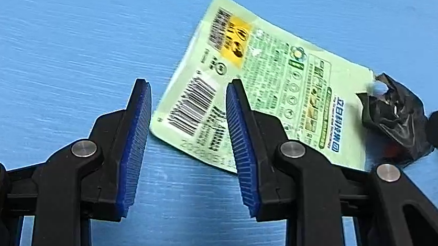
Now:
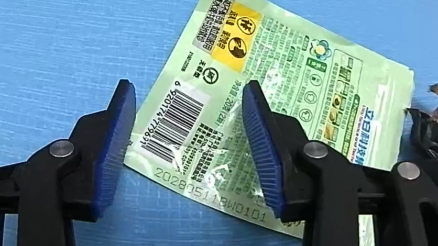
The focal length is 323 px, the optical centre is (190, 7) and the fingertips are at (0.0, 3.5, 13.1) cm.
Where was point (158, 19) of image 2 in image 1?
[173, 25]
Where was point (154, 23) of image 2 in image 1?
[169, 28]
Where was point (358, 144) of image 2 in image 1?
[334, 126]
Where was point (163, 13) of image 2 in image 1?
[177, 20]
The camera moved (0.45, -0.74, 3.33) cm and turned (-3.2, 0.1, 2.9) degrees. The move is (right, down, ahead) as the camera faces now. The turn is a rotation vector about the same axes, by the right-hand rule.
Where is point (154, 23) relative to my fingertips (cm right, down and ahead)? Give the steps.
Match in image 1: (169, 28)
Lens distortion: small
Without the rotation = (169, 28) rotated by (3.2, -0.1, -2.9) degrees = (169, 11)
Shift in x = 169 - 154 = 15 px
Pixels from centre = 169 - 190 = -21 px
Depth = (focal length × move right - pixels from centre × move ahead) / shift = (323 × 0.45 - (-21) × 3.33) / 15 = (145.35 - (-69.93)) / 15 = 215.28 / 15 = 14.4 cm
Right of the camera = (x - centre x) × depth / focal length = (154 - 190) × 14.4 / 323 = -1.6 cm
Down from the camera = (y - centre y) × depth / focal length = (23 - 7) × 14.4 / 323 = 0.7 cm
Offset = (right, down, depth) - fingertips = (-1.6, 0.7, 14.4) - (0.0, 3.5, 13.1) = (-1.6, -2.8, 1.3) cm
Between the fingers? no
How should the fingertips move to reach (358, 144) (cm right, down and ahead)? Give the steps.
Match in image 1: (334, 126)
Lens distortion: too large to triangulate
Depth ≈ 12.6 cm
Right of the camera ≈ 7.8 cm
Down from the camera ≈ 6.4 cm
Offset = (right, down, depth) - fingertips = (7.8, 6.4, 12.6) - (0.0, 3.5, 13.1) = (7.8, 2.9, -0.5) cm
Between the fingers? no
